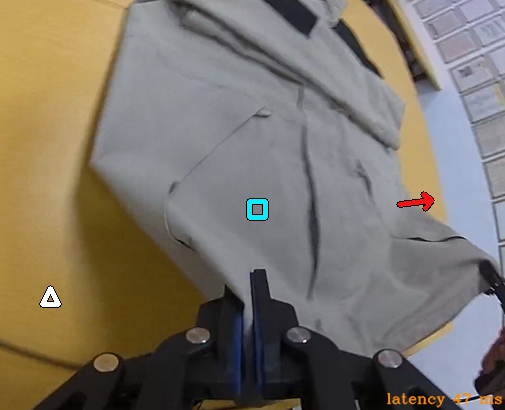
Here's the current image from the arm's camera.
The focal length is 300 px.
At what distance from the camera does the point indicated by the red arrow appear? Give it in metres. About 0.734 m
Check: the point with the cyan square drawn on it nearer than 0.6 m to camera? Yes
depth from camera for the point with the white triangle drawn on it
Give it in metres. About 0.163 m
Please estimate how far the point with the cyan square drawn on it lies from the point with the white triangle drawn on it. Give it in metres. About 0.196 m
